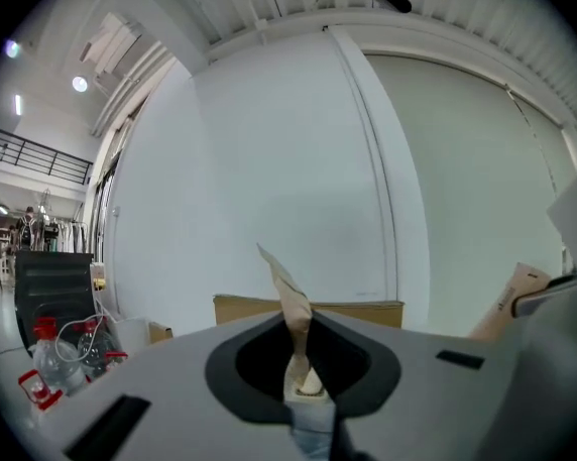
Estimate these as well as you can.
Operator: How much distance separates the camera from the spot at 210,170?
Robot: It's about 24 inches away.
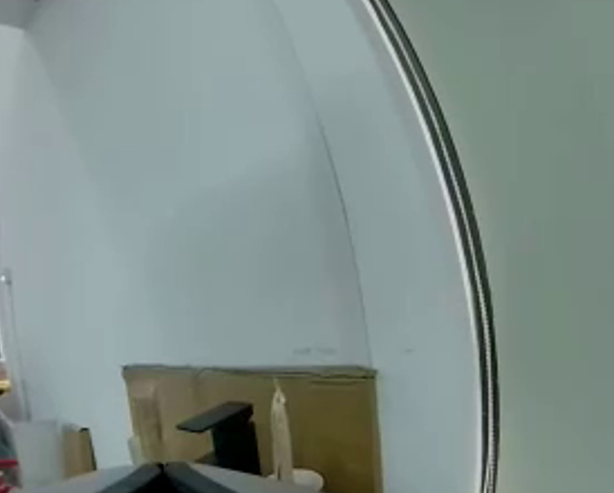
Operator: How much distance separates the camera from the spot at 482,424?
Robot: It's about 13 inches away.
